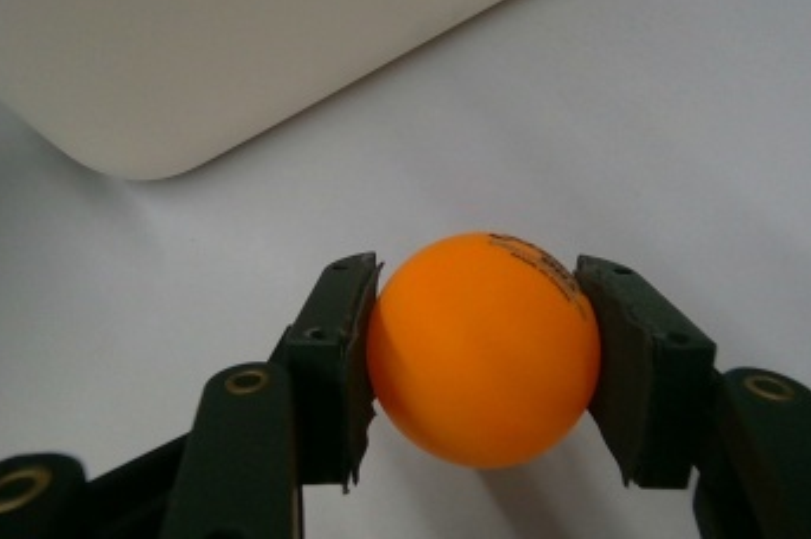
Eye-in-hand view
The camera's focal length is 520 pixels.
For a two-finger grasp, how wide is the orange ball, in cm?
Answer: 3.2
Range to the orange ball, in cm?
Answer: 6.6
